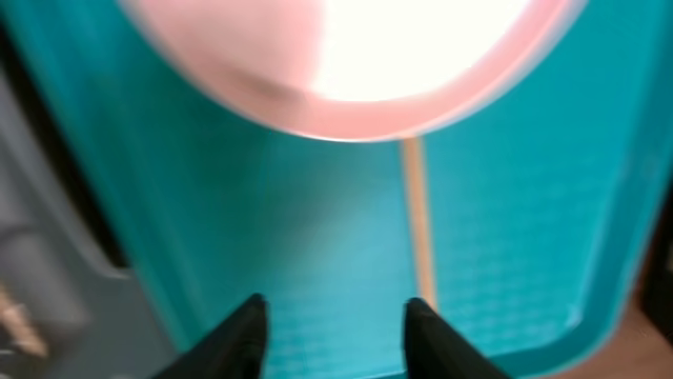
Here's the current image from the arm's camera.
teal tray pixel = (505,211)
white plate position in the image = (367,63)
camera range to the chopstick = 0.21 metres
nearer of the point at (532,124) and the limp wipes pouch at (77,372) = Not in frame
